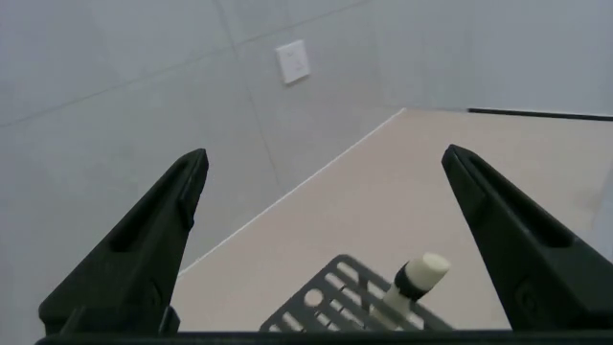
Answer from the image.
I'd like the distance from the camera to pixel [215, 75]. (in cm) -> I'd estimate 65.9 cm.
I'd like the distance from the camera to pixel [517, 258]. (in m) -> The camera is 0.085 m from pixel [517, 258].
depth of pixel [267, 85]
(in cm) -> It's 76.3 cm away.
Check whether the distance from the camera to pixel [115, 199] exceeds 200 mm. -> Yes
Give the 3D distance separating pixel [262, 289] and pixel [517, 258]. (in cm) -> Approximately 55.4 cm.
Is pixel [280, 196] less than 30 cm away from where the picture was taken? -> No
